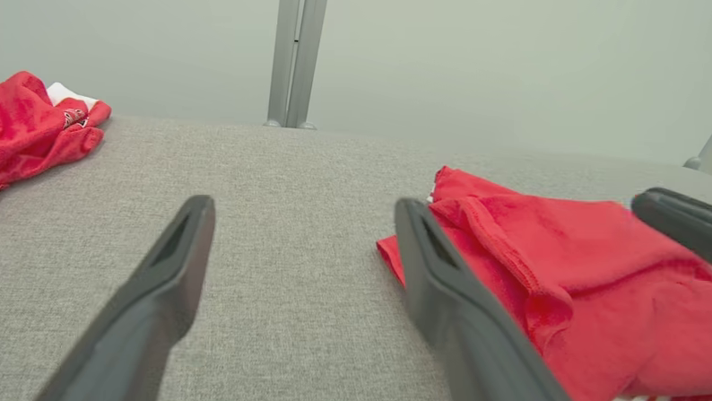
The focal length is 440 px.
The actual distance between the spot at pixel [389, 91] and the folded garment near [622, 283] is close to 24 in.
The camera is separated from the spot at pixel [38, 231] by 10 in.
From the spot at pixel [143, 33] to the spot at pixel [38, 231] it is 20 in.
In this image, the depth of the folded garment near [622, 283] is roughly 11 in.
